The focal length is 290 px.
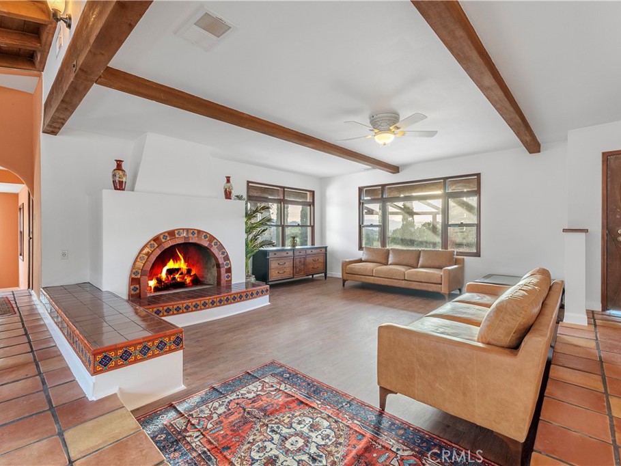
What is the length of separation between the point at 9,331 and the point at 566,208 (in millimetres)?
7441

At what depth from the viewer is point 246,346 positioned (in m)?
3.10

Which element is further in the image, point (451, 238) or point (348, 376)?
point (451, 238)

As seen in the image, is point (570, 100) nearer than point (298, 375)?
No

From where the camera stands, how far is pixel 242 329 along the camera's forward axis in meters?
3.67

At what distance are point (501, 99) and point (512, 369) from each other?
8.14 feet

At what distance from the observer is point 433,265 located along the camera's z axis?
5.58 metres

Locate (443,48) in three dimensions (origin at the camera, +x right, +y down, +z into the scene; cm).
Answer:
(101, -140, 222)

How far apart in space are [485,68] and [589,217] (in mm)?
2942

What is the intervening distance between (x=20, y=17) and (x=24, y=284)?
538cm

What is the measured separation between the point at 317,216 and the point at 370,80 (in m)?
5.35

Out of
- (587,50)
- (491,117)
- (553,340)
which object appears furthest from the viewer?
(491,117)

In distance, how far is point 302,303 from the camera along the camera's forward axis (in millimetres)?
4878

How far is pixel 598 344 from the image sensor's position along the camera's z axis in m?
2.61

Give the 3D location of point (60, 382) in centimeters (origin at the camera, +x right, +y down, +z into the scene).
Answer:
(-173, 104, 207)

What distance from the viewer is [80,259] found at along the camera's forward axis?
165 inches

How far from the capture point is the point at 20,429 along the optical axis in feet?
5.17

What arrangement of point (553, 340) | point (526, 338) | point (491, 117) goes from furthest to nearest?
point (491, 117), point (553, 340), point (526, 338)

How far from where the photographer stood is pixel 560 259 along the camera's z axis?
4646mm

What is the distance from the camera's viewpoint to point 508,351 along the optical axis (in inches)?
60.5

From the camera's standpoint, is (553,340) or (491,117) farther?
(491,117)

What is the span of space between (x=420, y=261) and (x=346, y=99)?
149 inches

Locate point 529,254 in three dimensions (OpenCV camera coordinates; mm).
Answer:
(3748, 371, 4957)
